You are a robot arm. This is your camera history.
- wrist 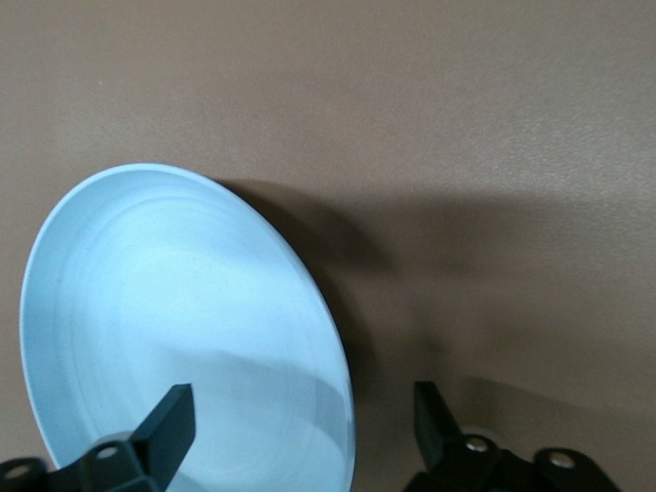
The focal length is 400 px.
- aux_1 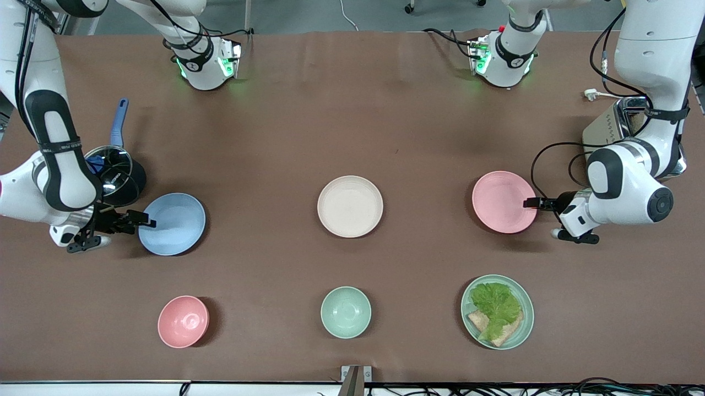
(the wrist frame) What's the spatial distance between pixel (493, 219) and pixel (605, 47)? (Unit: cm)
~6.5 cm
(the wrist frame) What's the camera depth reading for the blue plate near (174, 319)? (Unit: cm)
~20.4 cm
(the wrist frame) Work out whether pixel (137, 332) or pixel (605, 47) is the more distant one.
pixel (137, 332)
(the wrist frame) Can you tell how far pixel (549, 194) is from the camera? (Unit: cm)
~13.9 cm
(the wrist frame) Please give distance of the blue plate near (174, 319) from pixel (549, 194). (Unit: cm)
~18.0 cm
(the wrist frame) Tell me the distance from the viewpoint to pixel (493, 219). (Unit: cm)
~14.7 cm
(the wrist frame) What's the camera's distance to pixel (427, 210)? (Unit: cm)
~15.5 cm
